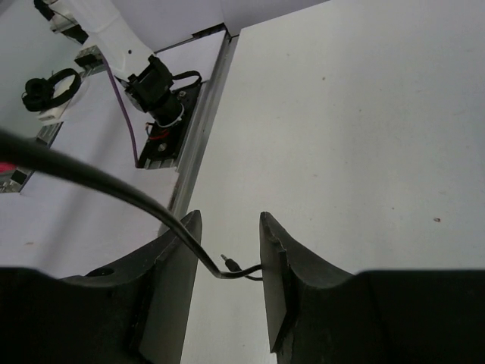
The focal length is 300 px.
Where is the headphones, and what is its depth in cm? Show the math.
Pixel: (38, 98)
Endpoints: (22, 99), (80, 82)
Apparent size = √((80 − 22)² + (99 − 82)²) = 60 px
True size ≈ 15.7 cm
Distance from the camera = focal length × true size ÷ apparent size = 300 × 15.7 ÷ 60 = 78.5 cm
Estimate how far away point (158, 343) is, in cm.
7.7
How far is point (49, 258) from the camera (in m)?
0.56
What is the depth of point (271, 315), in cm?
10.6
